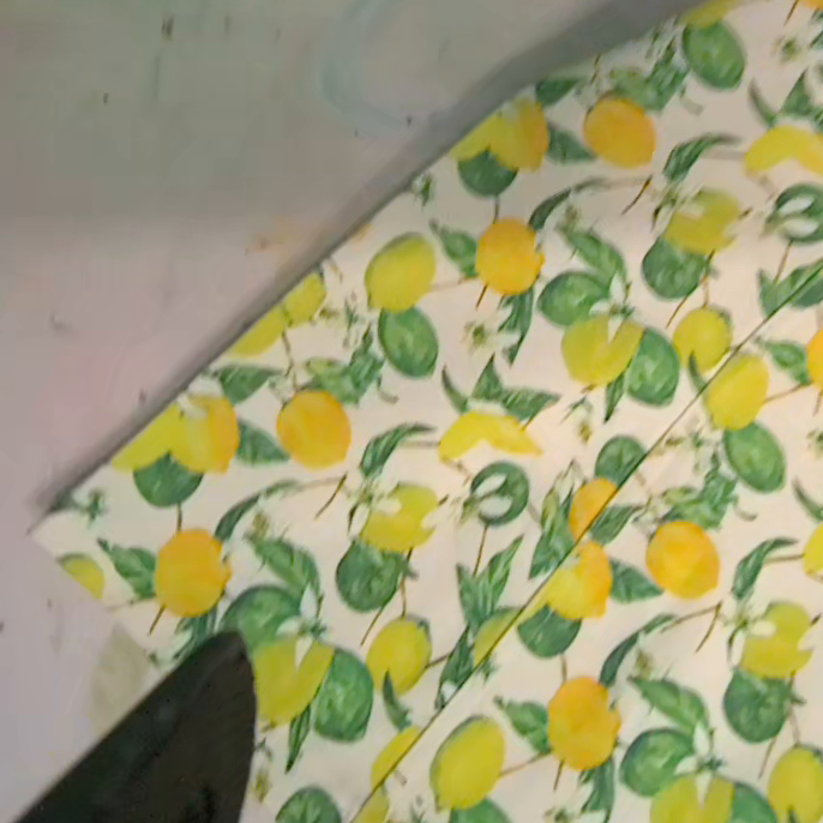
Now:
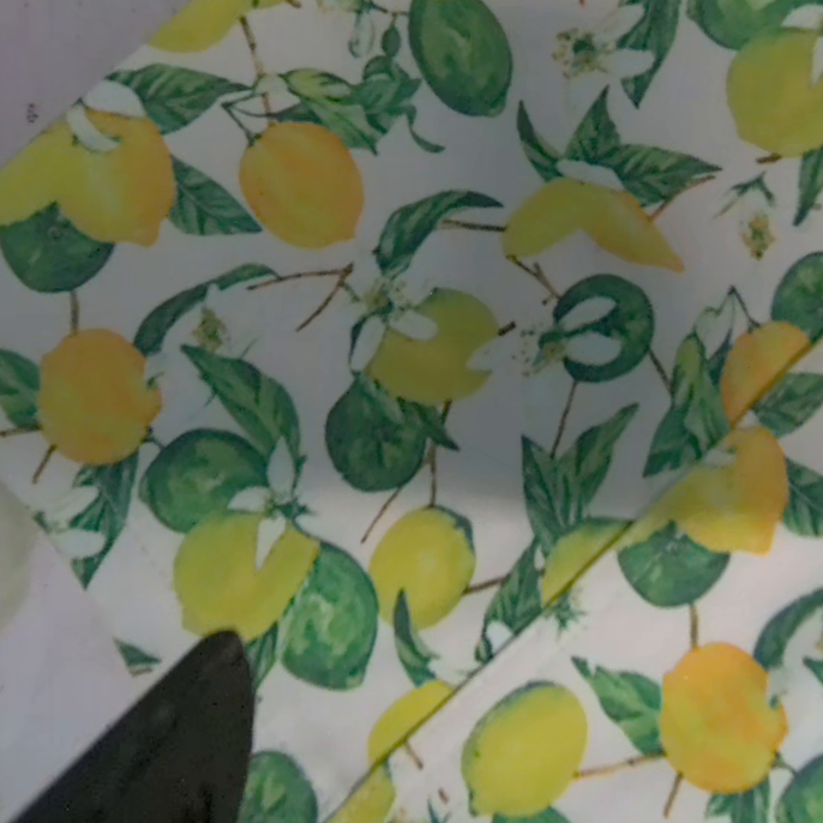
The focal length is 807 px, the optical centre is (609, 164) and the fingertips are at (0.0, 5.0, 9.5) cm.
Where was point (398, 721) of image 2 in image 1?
[389, 756]
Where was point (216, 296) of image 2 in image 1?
[264, 501]
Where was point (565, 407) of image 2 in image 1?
[480, 543]
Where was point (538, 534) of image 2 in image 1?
[469, 623]
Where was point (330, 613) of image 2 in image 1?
[343, 693]
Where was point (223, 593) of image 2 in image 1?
[275, 690]
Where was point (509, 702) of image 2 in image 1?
[456, 733]
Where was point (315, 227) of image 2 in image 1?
[322, 454]
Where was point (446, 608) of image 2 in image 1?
[415, 679]
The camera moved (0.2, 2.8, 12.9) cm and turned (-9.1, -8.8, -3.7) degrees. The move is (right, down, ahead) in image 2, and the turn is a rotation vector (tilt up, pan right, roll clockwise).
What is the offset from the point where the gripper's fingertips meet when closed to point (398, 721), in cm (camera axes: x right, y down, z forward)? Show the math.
Same point in image 1: (389, 756)
Lens distortion: small, but non-square pixels can throw off triangulation
Depth ≈ 14.7 cm
Right of the camera ≈ -3.8 cm
Down from the camera ≈ 9.5 cm
Offset = (right, down, depth) - fingertips = (-3.8, 9.5, 14.7) - (0.0, 5.0, 9.5) = (-3.8, 4.5, 5.2) cm
Is that point where the fingertips would close? no
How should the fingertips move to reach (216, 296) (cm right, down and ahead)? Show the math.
Same point in image 1: (264, 501)
Lens distortion: small
Corrected for the turn = (264, 501) rotated by (9.1, 8.8, 3.7) degrees = (400, 329)
Disparity in x = 400 - 216 = 184 px
Pixels from centre = 400 - 609 = -209 px
Depth = (focal length * move right - pixels from centre * move ahead) / disparity = (807 * 0.2 - (-209) * 12.9) / 184 = (161.4 - (-2696.1)) / 184 = 2857.5 / 184 = 15.5 cm
Right of the camera = (x - centre x) * depth / focal length = (216 - 609) * 15.5 / 807 = -7.5 cm
Down from the camera = (y - centre y) * depth / focal length = (296 - 164) * 15.5 / 807 = 2.5 cm
Offset = (right, down, depth) - fingertips = (-7.5, 2.5, 15.5) - (0.0, 5.0, 9.5) = (-7.5, -2.5, 6.0) cm
Is that point where the fingertips would close? no
